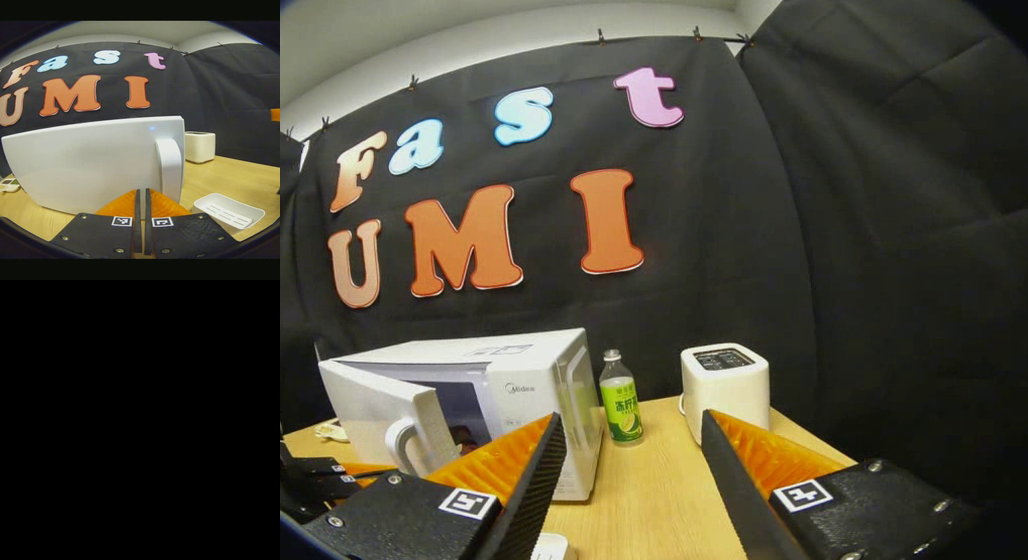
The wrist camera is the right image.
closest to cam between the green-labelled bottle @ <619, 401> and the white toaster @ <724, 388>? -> white toaster
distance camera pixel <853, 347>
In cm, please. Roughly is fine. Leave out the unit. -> 66
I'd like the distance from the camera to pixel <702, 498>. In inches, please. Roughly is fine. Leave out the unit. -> 13
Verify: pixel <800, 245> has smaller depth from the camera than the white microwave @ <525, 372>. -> No.
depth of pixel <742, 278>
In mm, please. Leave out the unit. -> 768
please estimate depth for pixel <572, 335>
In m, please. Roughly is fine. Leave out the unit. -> 0.50
